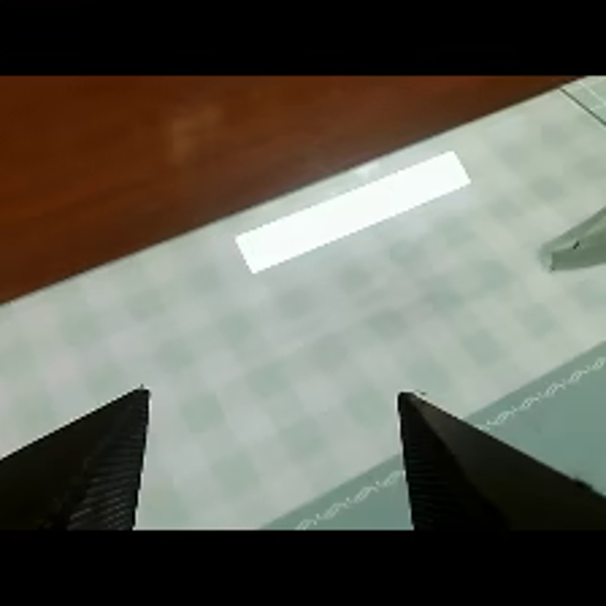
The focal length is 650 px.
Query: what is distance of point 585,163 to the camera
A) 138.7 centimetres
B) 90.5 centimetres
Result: B) 90.5 centimetres
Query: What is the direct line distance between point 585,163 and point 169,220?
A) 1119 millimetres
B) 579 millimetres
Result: B) 579 millimetres
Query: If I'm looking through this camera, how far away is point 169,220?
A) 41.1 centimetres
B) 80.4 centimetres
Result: B) 80.4 centimetres
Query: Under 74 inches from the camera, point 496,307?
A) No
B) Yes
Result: B) Yes
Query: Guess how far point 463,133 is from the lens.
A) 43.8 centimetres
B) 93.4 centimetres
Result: B) 93.4 centimetres
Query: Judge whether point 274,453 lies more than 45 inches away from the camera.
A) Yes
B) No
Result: B) No
